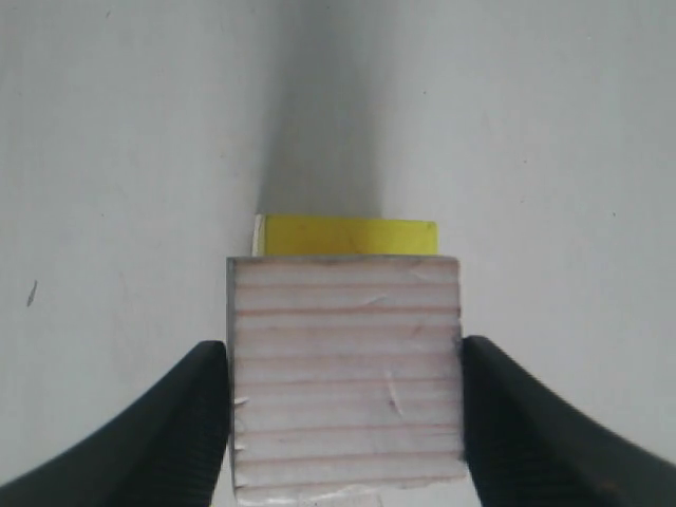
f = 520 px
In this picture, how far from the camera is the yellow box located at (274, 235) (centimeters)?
17.1

